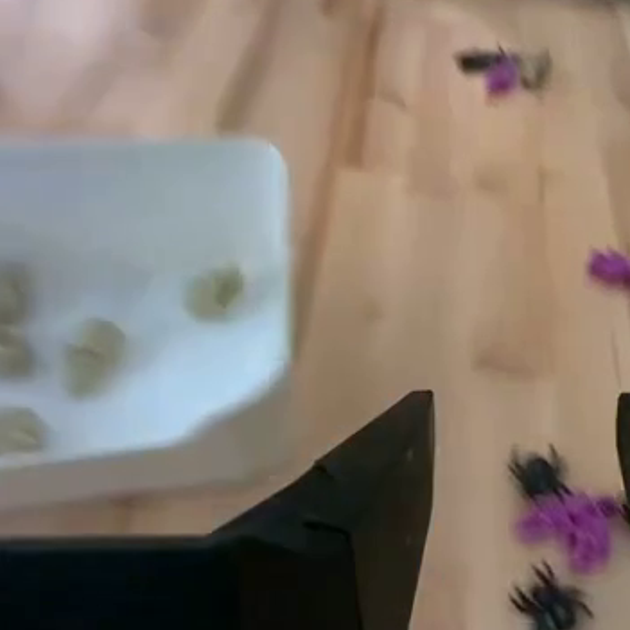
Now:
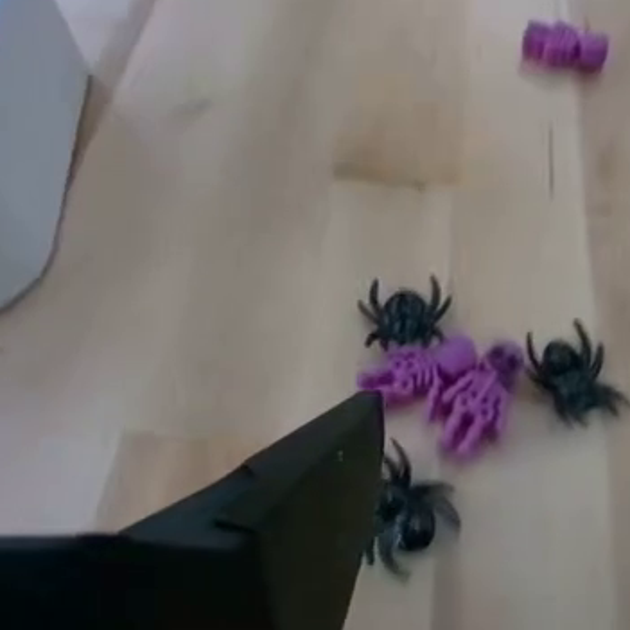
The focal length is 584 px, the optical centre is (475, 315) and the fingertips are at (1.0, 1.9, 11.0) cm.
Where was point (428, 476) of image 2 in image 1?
[568, 584]
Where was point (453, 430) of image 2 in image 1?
[582, 554]
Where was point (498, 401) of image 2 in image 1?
[606, 534]
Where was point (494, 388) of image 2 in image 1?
[602, 525]
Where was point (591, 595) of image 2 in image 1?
out of view
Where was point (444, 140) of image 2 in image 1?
[542, 341]
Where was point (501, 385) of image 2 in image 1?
[606, 523]
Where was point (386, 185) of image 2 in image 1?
[508, 376]
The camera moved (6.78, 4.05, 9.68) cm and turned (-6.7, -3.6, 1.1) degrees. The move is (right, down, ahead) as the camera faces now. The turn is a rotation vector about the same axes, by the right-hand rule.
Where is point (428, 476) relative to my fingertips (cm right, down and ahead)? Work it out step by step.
In image 1: (568, 584)
Lens distortion: small
Without the rotation = (568, 584) rotated by (6.7, 3.6, -1.1) degrees = (605, 506)
Parallax in x = 605 - 428 = 177 px
Pixels from centre = 605 - 475 = 130 px
Depth = (focal length * move right - pixels from centre * move ahead) / parallax = (584 * 6.78 - 130 * 9.68) / 177 = (3959.52 - 1258.4) / 177 = 2701.12 / 177 = 15.3 cm
Right of the camera = (x - centre x) * depth / focal length = (428 - 475) * 15.3 / 584 = -1.2 cm
Down from the camera = (y - centre y) * depth / focal length = (476 - 315) * 15.3 / 584 = 4.2 cm
From the fingertips = (right, down, depth) - fingertips = (-1.2, 4.2, 15.3) - (1.0, 1.9, 11.0) = (-2.2, 2.3, 4.3) cm
Between the fingers? no
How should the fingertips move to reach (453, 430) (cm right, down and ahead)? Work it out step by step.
In image 1: (582, 554)
Lens distortion: small
Without the rotation = (582, 554) rotated by (6.7, 3.6, -1.1) degrees = (619, 478)
Parallax in x = 619 - 453 = 166 px
Pixels from centre = 619 - 475 = 144 px
Depth = (focal length * move right - pixels from centre * move ahead) / parallax = (584 * 6.78 - 144 * 9.68) / 166 = (3959.52 - 1393.92) / 166 = 2565.6 / 166 = 15.5 cm
Right of the camera = (x - centre x) * depth / focal length = (453 - 475) * 15.5 / 584 = -0.6 cm
Down from the camera = (y - centre y) * depth / focal length = (430 - 315) * 15.5 / 584 = 3.1 cm
From the fingertips = (right, down, depth) - fingertips = (-0.6, 3.1, 15.5) - (1.0, 1.9, 11.0) = (-1.6, 1.2, 4.5) cm
Between the fingers? no
